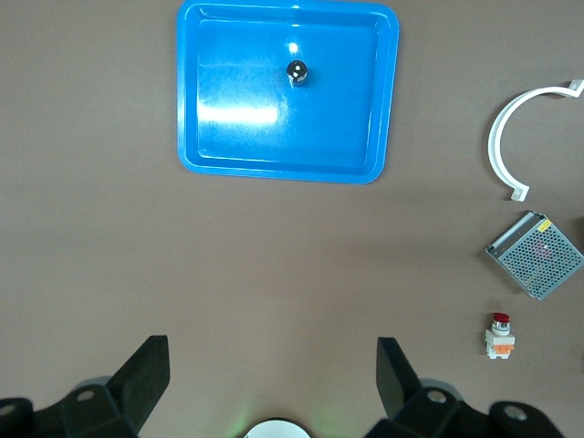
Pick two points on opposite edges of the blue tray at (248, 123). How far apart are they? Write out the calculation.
True span ~ 33.3 cm
Edges: (178, 81), (391, 95)
Span in pixels = sqrt((391 - 178)**2 + (95 - 81)**2) = 213 px
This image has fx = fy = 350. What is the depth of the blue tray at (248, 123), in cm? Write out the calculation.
Depth = focal length * true span / span in pixels = 350 * 33.3 / 213 = 54.7 cm
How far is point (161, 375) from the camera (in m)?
0.143
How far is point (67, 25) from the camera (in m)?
0.560
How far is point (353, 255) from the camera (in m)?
0.625
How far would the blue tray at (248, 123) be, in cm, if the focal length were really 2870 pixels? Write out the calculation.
Depth = focal length * true span / span in pixels = 2870 * 33.3 / 213 = 448.7 cm
